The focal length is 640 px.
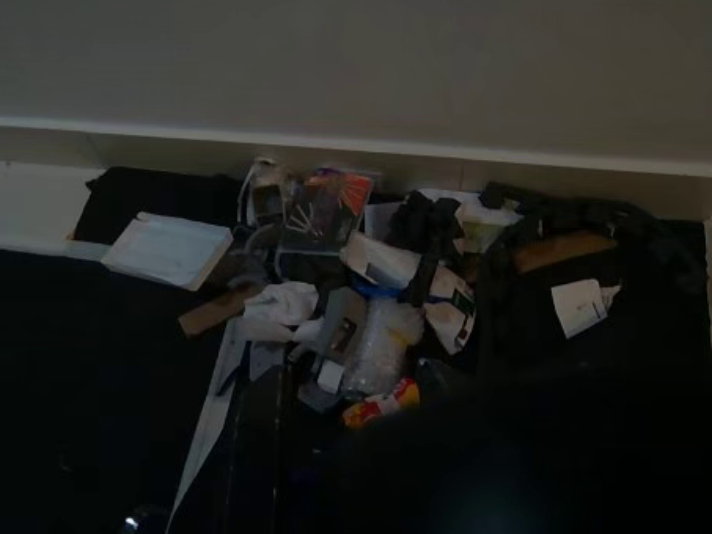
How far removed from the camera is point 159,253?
0.73 meters

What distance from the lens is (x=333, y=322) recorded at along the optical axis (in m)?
0.66

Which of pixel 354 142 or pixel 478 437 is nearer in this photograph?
pixel 478 437

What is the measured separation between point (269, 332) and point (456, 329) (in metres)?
0.20

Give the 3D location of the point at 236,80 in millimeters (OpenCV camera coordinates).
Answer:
(-128, -200, 680)

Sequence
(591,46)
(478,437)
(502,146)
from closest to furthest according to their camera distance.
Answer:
1. (478,437)
2. (591,46)
3. (502,146)

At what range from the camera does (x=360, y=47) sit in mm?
618

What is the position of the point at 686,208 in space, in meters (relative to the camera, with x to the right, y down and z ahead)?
(0.350, -0.062, 0.701)

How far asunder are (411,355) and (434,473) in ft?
1.95

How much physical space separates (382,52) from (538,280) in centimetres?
28.9

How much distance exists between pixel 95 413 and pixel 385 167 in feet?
1.41

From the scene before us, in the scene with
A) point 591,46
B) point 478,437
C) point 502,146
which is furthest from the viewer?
point 502,146

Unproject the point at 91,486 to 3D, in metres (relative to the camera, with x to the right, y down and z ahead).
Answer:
(-0.279, 0.232, 0.643)

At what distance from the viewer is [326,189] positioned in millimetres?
727

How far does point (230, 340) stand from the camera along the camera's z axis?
0.70m

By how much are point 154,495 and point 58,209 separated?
398 millimetres

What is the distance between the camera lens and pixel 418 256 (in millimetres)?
689

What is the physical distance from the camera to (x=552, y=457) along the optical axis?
0.07m

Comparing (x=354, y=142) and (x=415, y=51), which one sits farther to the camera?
(x=354, y=142)

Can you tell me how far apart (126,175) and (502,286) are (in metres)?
0.49

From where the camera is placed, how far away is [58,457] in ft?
2.16

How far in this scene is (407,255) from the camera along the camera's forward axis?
68.6cm
